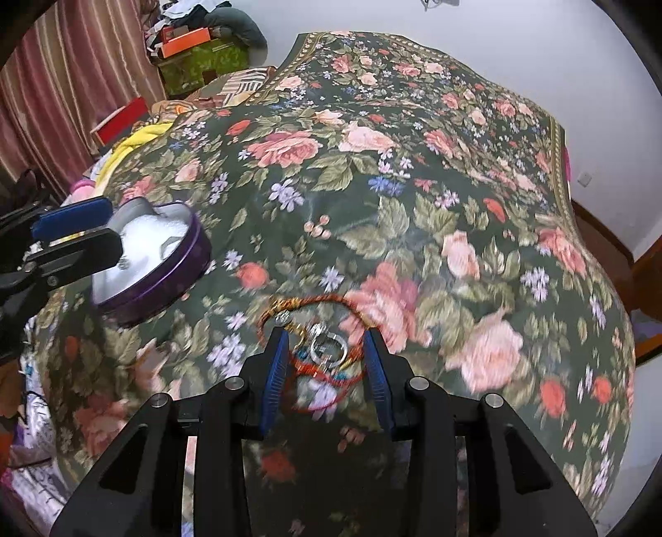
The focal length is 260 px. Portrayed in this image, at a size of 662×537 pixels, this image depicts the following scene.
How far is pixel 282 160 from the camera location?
7.50 inches

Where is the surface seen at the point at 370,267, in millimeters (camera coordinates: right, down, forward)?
(30, -3, 158)

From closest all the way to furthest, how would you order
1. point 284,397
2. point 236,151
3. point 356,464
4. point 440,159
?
point 356,464
point 284,397
point 236,151
point 440,159

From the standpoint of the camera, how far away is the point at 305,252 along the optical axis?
0.168m

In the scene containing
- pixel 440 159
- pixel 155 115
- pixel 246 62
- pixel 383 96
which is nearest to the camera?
pixel 440 159

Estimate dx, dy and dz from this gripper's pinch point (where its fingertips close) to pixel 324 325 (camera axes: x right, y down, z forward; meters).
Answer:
(0.000, -0.005, 0.026)

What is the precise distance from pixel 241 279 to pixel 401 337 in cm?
11.2

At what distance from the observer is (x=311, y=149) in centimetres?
19.7

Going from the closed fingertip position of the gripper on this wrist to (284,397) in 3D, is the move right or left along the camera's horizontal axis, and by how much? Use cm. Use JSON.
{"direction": "left", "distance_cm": 2.3}

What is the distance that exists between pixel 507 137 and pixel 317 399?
61.4 cm

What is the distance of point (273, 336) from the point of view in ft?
0.364

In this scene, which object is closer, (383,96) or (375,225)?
(375,225)

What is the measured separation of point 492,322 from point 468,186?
124mm

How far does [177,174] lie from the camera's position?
0.227 metres

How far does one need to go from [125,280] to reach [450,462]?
0.195 metres

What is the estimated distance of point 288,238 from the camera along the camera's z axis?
17.1 cm

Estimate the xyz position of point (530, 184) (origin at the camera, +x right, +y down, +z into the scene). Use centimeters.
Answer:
(40.2, -17.1, 35.0)

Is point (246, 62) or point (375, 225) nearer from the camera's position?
point (375, 225)

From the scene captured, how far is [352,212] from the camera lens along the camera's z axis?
0.168 m

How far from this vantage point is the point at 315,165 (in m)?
0.187

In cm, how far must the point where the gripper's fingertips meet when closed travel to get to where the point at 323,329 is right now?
2.5

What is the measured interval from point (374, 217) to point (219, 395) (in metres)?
0.138

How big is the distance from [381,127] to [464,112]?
350 millimetres

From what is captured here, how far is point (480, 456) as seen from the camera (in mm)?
49

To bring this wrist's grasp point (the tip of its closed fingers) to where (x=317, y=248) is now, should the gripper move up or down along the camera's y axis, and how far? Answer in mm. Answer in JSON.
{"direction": "up", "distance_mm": 52}

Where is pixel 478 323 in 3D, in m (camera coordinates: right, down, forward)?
(0.090, 0.029, 0.126)

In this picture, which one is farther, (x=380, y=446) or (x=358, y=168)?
(x=358, y=168)
